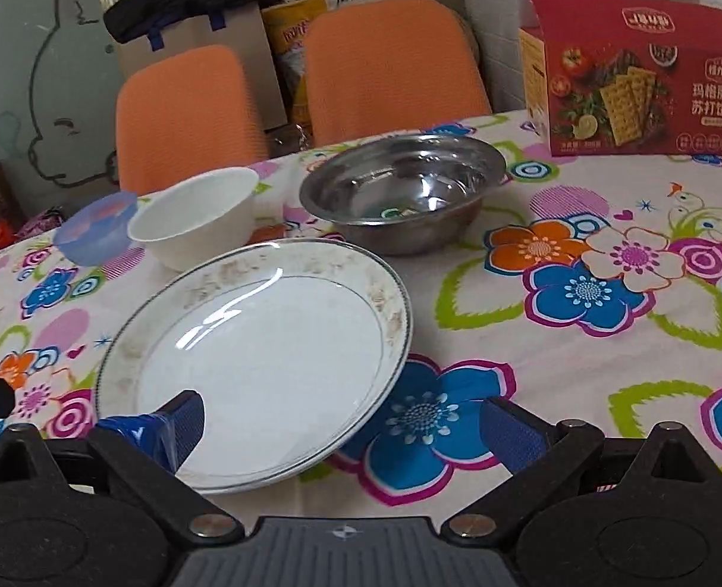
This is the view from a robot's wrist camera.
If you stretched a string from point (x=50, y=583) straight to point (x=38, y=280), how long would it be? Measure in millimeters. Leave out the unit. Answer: 492
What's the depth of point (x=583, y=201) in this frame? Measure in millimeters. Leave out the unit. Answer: 305
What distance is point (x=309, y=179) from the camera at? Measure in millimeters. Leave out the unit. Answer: 319
